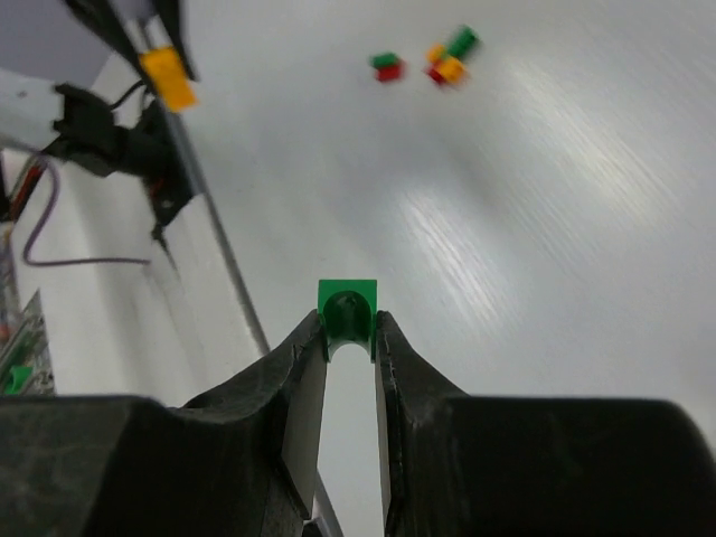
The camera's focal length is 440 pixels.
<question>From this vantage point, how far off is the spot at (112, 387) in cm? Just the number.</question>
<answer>66.6</answer>
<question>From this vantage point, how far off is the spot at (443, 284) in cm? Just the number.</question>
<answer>35.8</answer>
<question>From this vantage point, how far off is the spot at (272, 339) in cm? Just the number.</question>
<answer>46.7</answer>
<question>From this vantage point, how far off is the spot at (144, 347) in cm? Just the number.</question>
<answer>62.6</answer>
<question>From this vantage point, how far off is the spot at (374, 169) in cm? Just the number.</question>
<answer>41.0</answer>
